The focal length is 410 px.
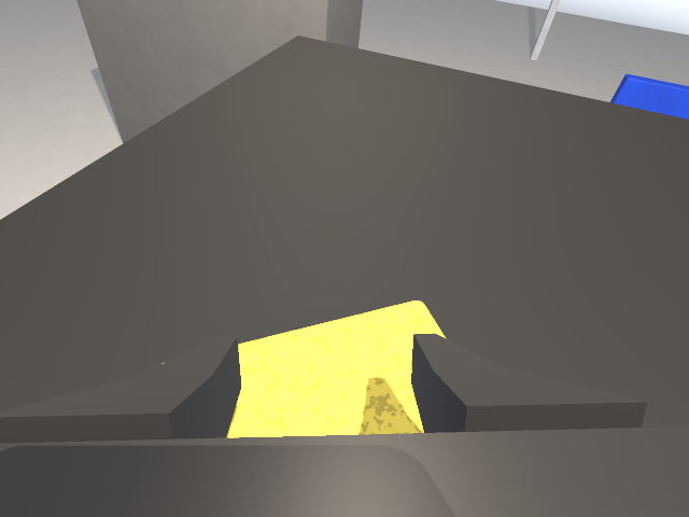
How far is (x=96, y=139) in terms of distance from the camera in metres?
1.497

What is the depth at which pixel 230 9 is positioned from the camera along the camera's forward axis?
1020 millimetres

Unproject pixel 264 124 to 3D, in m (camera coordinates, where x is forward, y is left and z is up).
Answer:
(0.352, 0.069, 0.116)

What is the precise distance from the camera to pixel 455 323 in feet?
0.706

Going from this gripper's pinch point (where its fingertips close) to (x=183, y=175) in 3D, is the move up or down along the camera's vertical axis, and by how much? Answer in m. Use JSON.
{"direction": "up", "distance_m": 0.089}

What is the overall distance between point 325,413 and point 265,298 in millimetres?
87

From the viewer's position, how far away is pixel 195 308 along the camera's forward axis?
208mm

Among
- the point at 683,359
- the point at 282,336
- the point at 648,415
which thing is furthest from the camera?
the point at 683,359

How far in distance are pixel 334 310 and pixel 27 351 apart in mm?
141

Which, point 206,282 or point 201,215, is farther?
point 201,215

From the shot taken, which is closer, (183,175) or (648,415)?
(648,415)

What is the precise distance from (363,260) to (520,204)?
0.449ft

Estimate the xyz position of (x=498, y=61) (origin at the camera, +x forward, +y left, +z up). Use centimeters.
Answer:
(251.3, -95.3, 121.2)

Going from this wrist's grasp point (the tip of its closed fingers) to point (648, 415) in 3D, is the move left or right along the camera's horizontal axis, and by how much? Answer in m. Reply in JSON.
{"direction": "right", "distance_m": 0.145}

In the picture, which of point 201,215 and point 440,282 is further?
point 201,215

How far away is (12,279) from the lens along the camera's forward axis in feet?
0.692

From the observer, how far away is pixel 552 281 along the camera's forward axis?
24.4cm

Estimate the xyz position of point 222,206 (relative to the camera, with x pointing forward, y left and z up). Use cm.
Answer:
(26.8, 8.0, 3.4)

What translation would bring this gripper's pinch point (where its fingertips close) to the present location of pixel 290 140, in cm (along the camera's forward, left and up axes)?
(21.7, 4.0, 12.7)

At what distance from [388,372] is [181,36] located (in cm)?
124.8

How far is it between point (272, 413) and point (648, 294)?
0.763 feet

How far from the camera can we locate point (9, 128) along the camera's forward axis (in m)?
1.498

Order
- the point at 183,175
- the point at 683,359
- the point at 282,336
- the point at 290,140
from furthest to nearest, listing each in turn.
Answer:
the point at 290,140 > the point at 183,175 > the point at 683,359 > the point at 282,336

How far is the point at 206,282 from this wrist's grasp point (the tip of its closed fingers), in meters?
0.124

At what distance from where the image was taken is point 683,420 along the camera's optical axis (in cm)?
18.7

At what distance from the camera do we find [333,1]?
96.0 cm

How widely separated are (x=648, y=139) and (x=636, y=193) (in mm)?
116
